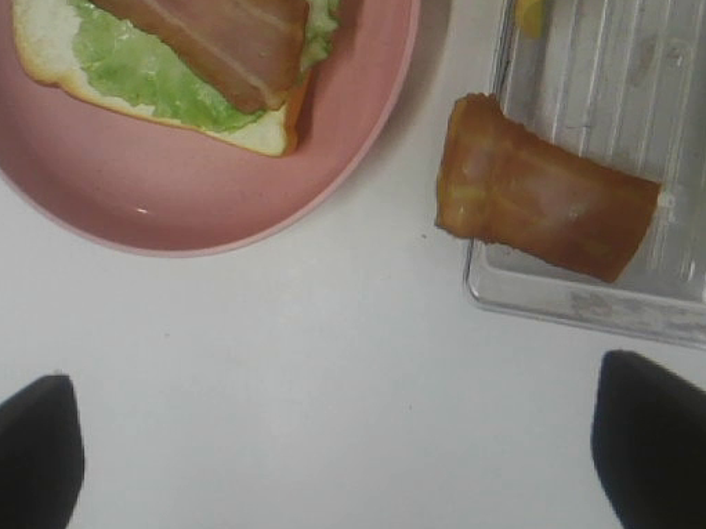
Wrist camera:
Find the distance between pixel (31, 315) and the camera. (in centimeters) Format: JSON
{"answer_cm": 32.3}
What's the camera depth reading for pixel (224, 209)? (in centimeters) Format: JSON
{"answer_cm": 29.1}
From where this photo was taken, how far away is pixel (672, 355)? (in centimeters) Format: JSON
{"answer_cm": 27.9}
